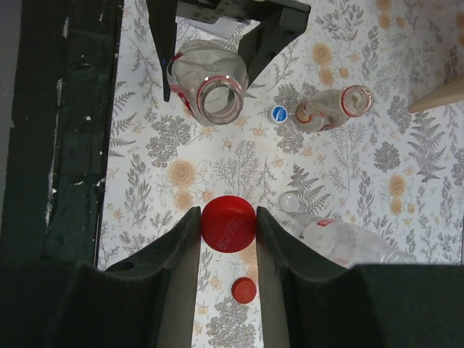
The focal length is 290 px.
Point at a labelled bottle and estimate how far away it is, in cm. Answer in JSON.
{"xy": [342, 242], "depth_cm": 34.6}
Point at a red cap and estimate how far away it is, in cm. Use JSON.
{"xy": [228, 217], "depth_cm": 13.9}
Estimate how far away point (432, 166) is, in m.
0.573
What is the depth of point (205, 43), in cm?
23.0
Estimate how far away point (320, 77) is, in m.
0.506
